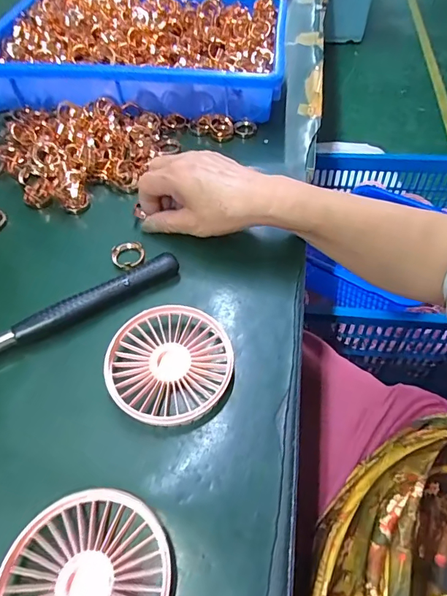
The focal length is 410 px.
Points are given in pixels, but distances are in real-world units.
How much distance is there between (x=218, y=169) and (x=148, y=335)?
14.5 cm

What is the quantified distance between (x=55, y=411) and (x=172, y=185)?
19.1 cm

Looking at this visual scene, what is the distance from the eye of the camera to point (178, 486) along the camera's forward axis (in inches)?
10.55

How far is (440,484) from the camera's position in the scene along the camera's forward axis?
0.24 meters

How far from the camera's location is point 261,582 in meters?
0.24

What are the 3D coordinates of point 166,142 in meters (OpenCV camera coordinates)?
(-0.064, -0.176, 0.460)

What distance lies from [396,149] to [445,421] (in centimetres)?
164.5

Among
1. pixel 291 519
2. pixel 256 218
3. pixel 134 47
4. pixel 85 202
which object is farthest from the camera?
pixel 134 47

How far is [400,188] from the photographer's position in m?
1.03

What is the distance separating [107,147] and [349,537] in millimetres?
410

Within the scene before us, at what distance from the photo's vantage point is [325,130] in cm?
176.5

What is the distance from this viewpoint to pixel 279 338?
1.062 feet

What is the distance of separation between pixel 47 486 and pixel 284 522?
150 millimetres

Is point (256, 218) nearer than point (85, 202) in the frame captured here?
Yes

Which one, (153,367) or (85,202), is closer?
(153,367)

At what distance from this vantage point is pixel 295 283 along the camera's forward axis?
0.36 m

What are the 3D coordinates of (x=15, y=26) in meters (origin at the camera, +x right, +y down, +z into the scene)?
(-0.259, -0.340, 0.516)

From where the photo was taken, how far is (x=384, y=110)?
171.6cm

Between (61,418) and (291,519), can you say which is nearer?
(291,519)

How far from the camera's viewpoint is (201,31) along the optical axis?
54.9cm

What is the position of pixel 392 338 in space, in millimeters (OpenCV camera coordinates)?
(333, 78, 803)

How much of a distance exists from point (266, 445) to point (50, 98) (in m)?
0.45

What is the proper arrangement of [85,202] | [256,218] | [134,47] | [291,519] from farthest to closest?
[134,47], [85,202], [256,218], [291,519]
